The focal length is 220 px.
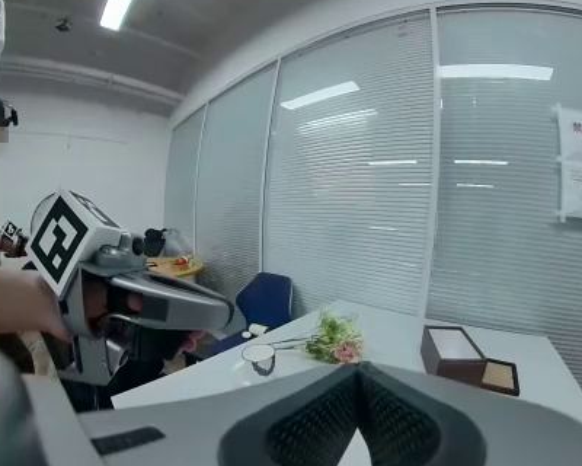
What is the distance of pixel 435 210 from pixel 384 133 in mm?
465

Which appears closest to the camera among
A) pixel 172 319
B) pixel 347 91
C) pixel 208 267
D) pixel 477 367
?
pixel 172 319

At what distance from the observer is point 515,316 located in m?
0.541

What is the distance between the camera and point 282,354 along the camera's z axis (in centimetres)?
60.9

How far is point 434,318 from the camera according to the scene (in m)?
0.787

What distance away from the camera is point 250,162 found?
1.697 meters

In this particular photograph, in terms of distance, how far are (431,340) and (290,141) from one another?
53.22 inches

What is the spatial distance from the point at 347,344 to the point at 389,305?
1.790 ft

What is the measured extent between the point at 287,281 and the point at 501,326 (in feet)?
3.774

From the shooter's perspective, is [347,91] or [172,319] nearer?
[172,319]

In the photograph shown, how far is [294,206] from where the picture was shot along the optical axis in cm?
136.4

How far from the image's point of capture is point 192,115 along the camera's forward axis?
2632 millimetres

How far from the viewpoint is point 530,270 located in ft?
1.701

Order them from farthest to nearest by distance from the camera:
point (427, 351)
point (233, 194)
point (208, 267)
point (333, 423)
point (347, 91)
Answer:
point (208, 267), point (233, 194), point (347, 91), point (427, 351), point (333, 423)

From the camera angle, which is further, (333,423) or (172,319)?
(172,319)

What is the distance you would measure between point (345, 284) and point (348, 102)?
1008 millimetres

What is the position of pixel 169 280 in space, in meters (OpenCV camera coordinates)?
(-0.130, 0.046, 0.229)

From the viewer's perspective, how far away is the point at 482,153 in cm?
67.0

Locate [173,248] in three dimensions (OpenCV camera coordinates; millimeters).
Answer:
(-1508, 170, 2834)

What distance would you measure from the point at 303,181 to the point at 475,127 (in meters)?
0.946

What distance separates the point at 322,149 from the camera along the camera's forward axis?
4.060 ft

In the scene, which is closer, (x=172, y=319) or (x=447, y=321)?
(x=172, y=319)

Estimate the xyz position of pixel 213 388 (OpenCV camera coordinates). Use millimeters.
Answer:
(-203, 352, 458)
